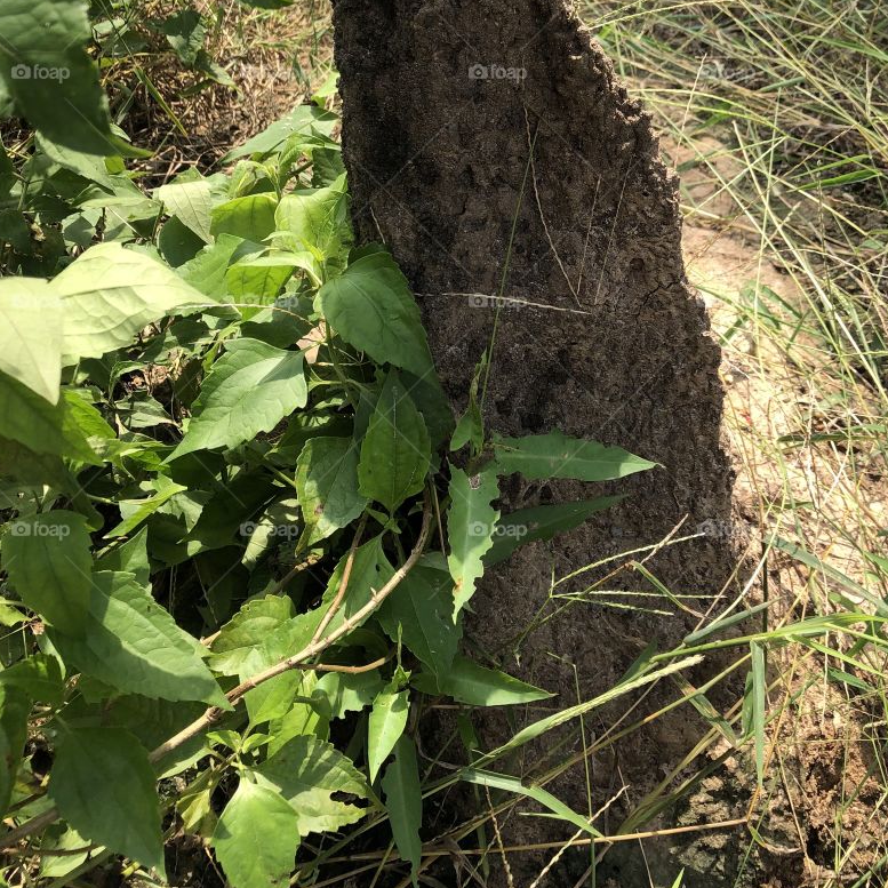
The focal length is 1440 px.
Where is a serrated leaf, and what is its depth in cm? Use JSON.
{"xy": [136, 645], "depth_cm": 59.4}
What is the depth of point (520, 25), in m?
0.704
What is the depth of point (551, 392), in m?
0.737
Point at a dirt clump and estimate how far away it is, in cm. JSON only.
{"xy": [533, 264], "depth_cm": 73.7}
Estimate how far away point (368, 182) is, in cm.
73.4
